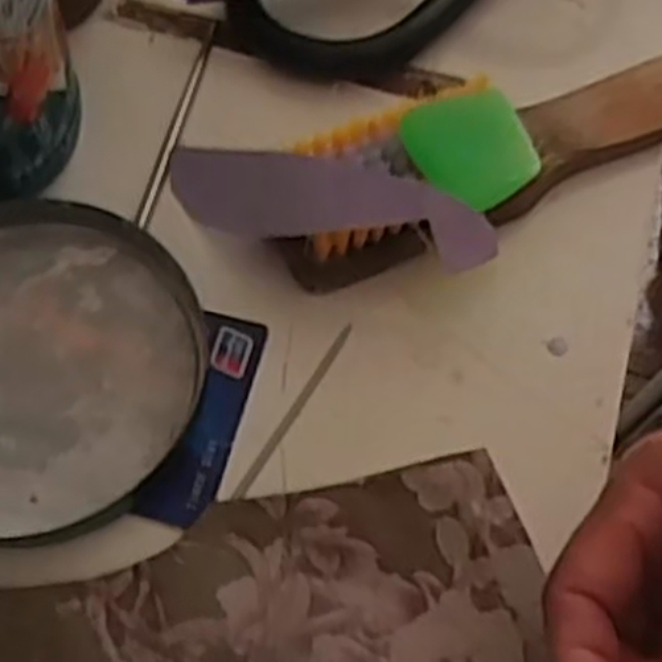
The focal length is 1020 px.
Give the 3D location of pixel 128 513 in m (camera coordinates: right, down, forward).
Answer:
(-0.071, 0.064, 0.352)

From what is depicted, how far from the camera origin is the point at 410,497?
0.359m

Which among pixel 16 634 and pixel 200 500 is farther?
pixel 200 500

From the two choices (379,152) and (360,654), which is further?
(379,152)

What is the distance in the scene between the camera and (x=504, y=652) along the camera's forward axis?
33.8 centimetres

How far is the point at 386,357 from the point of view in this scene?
386mm

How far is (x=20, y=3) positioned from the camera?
33.5 centimetres

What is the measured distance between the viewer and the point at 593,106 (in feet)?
1.403

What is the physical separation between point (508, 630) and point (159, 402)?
145mm

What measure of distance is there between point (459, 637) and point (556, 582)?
65 mm

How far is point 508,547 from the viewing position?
35.4cm

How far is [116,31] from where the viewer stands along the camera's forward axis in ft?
1.486

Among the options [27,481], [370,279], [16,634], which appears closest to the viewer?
[16,634]

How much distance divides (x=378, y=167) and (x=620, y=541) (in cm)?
16.3

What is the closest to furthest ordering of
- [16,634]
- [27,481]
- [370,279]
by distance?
1. [16,634]
2. [27,481]
3. [370,279]

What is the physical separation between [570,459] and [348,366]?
8.7 centimetres

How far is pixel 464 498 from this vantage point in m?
0.360

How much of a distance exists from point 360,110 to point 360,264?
0.273 ft

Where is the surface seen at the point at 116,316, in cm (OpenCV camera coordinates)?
(-7.9, -0.5, 37.8)

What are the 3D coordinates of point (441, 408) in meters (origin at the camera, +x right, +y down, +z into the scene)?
(0.041, 0.029, 0.379)

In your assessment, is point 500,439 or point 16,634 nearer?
point 16,634

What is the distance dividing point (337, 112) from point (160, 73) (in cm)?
7.8

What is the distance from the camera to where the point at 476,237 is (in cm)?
36.5
